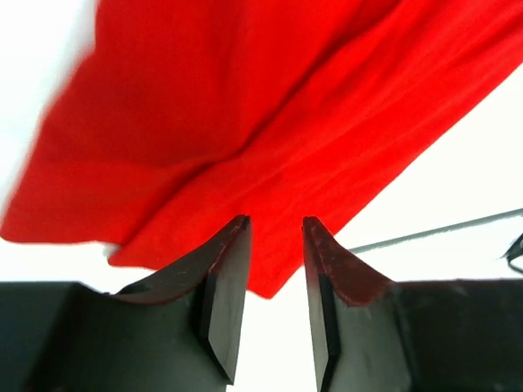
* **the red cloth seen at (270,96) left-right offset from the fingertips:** Left: 0.4 cm.
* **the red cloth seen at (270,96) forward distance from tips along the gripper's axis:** 6.7 cm.
